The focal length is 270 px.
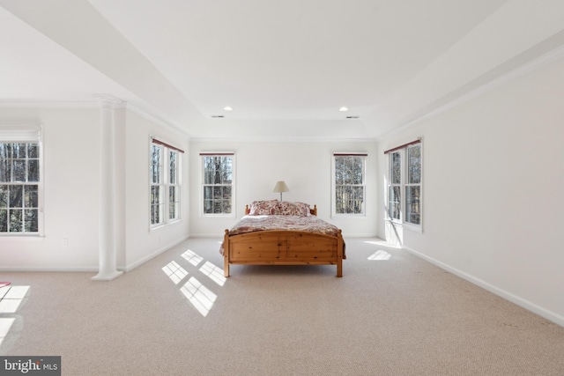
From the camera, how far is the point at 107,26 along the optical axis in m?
2.46

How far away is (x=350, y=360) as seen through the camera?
191cm

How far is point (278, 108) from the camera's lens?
4961mm

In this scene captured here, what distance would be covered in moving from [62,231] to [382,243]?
18.5 feet

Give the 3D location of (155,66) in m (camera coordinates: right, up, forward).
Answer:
(-1.53, 1.48, 3.33)

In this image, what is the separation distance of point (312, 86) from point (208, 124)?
9.19ft

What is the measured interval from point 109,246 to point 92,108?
1.91 meters

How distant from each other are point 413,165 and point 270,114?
9.33 feet

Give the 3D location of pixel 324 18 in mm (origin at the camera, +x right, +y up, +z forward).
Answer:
(369, 1469, 2373)

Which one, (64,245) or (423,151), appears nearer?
(64,245)

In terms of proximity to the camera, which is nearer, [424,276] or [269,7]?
[269,7]

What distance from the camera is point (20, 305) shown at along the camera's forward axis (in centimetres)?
277

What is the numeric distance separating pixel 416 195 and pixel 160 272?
4.38 metres

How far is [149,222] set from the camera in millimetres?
4473

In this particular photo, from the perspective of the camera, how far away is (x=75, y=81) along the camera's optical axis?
3080mm

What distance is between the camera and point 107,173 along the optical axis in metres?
3.61

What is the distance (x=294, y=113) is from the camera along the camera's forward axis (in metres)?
5.23

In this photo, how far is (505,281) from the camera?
9.82 feet

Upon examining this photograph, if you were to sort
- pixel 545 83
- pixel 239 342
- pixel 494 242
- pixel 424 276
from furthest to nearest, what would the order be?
1. pixel 424 276
2. pixel 494 242
3. pixel 545 83
4. pixel 239 342

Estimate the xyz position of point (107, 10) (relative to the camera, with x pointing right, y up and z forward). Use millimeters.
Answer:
(-1408, 1440, 2223)

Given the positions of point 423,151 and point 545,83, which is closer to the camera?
point 545,83

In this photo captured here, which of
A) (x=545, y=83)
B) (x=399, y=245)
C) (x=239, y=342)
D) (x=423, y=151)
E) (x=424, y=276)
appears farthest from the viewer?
(x=399, y=245)

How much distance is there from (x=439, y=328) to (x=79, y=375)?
2.70m
